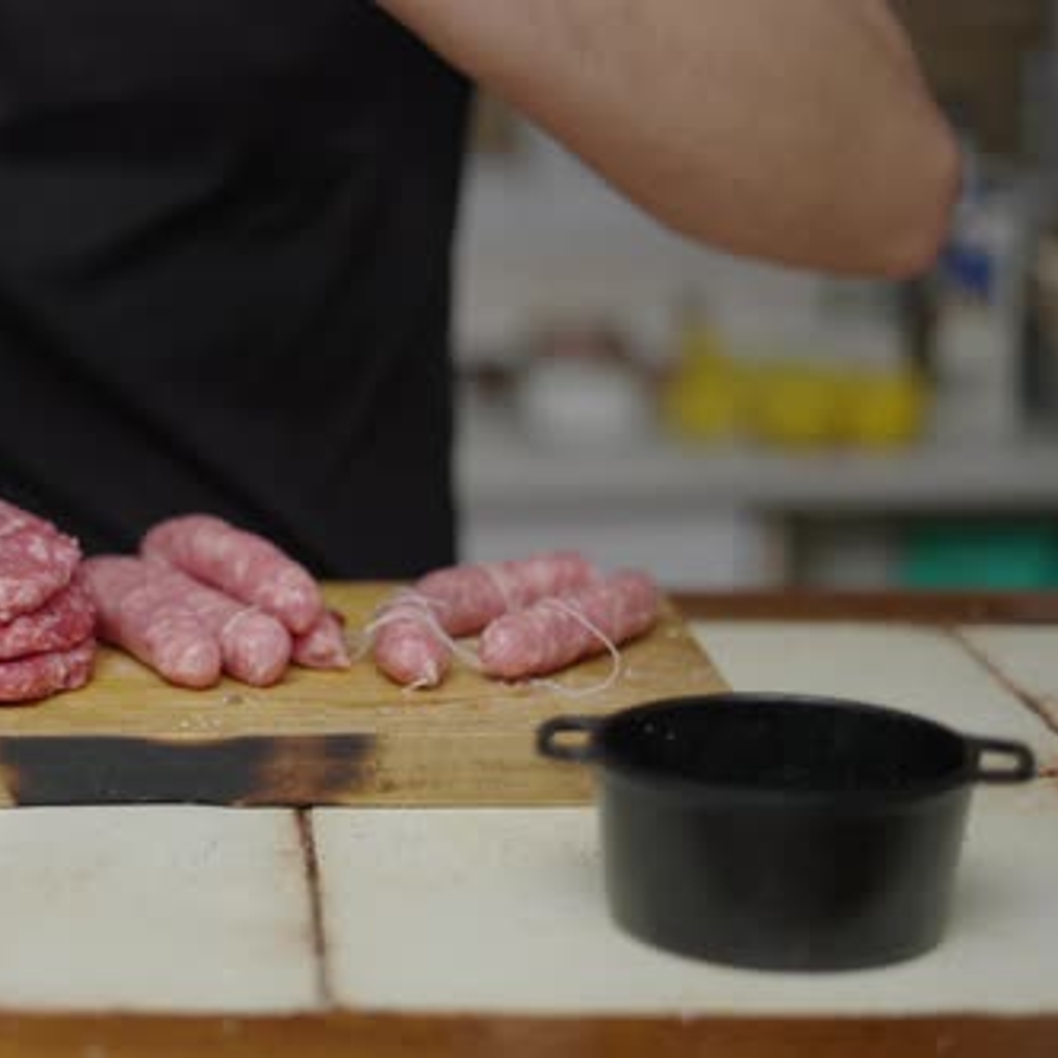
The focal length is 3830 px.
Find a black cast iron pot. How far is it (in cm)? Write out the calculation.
Pixel: (782, 823)
Edges: (540, 747), (960, 836)
Span in the image = √((960 − 540)² + (836 − 747)²) = 429 px
True span ≈ 13.5 cm
Distance from the camera = focal length × true span ÷ span in the image = 3830 × 13.5 ÷ 429 = 120.5 cm
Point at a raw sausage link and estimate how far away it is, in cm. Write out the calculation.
Pixel: (221, 623)
Edges: (106, 559), (285, 670)
Span in the image = √((285 − 106)² + (670 − 559)²) = 211 px
True span ≈ 7.7 cm
Distance from the camera = focal length × true span ÷ span in the image = 3830 × 7.7 ÷ 211 = 139.8 cm
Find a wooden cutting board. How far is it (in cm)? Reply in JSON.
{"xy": [224, 737], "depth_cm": 134.6}
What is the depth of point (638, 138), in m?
1.52
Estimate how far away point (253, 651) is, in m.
1.39
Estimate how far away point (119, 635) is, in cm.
144.2
